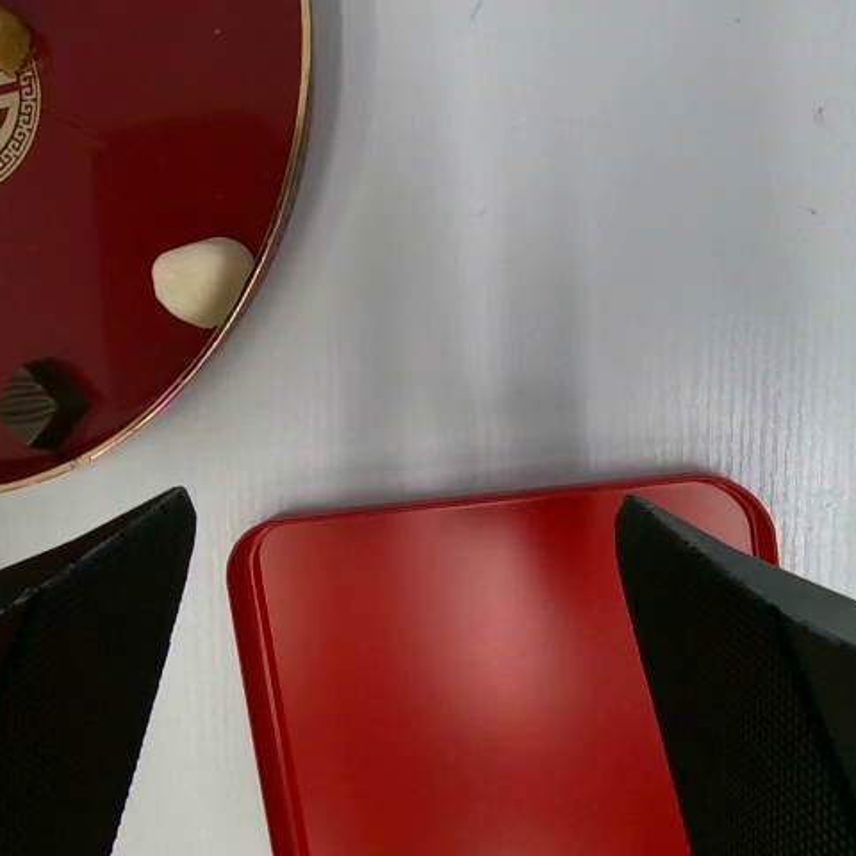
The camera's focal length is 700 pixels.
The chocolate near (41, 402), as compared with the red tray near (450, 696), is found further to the left in the image.
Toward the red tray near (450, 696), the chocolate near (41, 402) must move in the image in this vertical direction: down.
